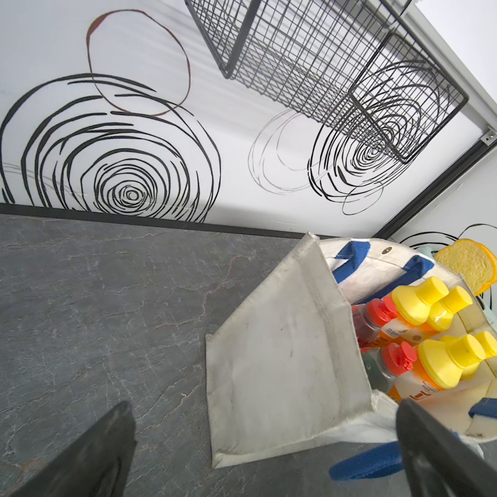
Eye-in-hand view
* **the white shopping bag at pixel [290, 397] camera distance:** 249mm
* **TCP lateral offset to the white shopping bag at pixel [290, 397]:** right by 23mm
